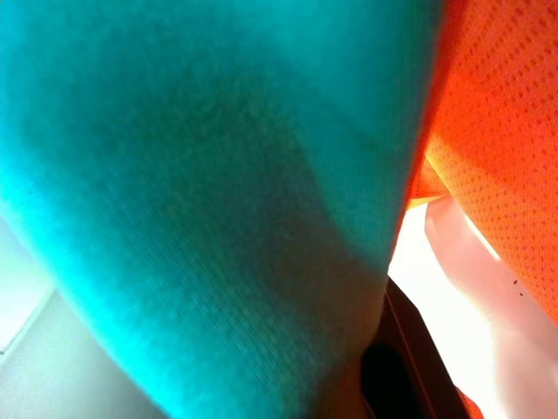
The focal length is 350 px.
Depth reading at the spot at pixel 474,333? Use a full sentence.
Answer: The picture puts the spot at pixel 474,333 at a depth of 24.7cm.
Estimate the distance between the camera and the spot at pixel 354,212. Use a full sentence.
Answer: The distance between the lens and the spot at pixel 354,212 is 6.2cm.
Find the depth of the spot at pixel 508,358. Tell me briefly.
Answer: The depth of the spot at pixel 508,358 is 22.4cm.
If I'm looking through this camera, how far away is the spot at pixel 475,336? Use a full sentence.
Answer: The camera is separated from the spot at pixel 475,336 by 24.6cm.
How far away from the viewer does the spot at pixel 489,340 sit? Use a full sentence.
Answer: The z-distance from the camera to the spot at pixel 489,340 is 23.7cm.
